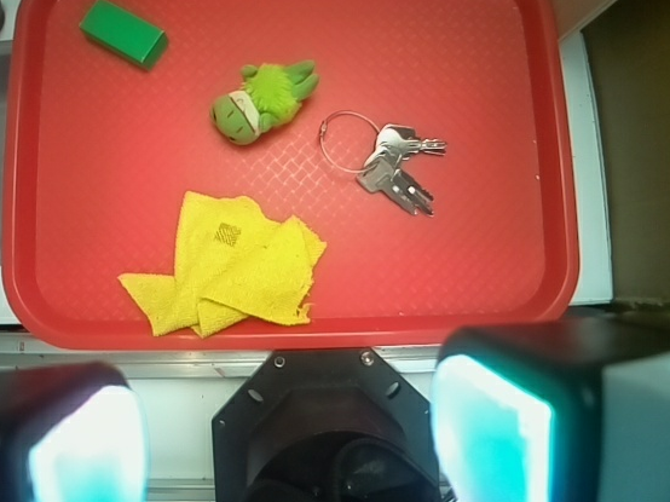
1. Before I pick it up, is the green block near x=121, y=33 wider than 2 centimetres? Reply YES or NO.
YES
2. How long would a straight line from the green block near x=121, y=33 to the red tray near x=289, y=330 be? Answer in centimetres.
Estimated: 24.2 centimetres.
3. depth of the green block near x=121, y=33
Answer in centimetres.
Depth: 27.8 centimetres.
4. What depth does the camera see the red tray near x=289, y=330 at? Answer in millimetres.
The depth is 263 millimetres.
